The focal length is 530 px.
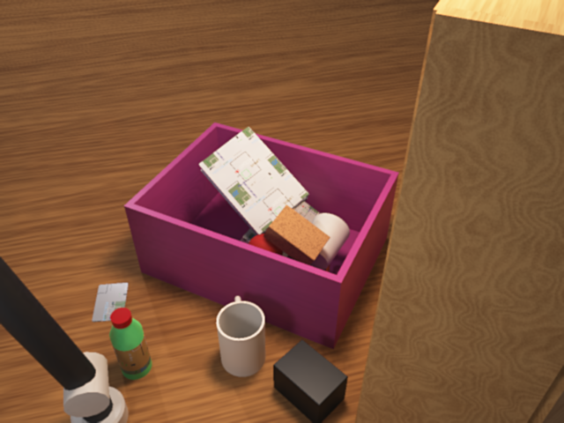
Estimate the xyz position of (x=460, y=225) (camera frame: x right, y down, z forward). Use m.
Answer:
(0.157, 0.012, 0.465)

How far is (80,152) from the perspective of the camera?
132.7 cm

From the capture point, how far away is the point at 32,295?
603 mm

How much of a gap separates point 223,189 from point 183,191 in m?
0.139

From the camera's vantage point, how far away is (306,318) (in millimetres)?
875

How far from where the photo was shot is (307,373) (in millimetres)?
786

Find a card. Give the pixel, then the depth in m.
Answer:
(109, 300), 0.970 m

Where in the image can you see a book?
(253, 181)

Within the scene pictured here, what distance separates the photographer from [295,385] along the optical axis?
0.775 meters

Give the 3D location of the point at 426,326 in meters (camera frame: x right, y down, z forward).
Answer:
(0.155, 0.123, 0.563)

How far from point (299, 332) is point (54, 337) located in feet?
1.355

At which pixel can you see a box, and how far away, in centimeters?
(296,236), 88.8 centimeters

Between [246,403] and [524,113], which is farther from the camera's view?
[246,403]

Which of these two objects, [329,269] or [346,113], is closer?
[329,269]

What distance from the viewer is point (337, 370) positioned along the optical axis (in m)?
0.790

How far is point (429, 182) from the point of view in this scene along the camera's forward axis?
0.453 m

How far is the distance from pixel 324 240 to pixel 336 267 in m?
0.147

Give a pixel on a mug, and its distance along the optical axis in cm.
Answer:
(241, 325), 88.1 cm

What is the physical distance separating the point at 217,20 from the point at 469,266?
1.713m

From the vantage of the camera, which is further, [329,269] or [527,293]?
[329,269]

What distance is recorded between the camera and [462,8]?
375 mm
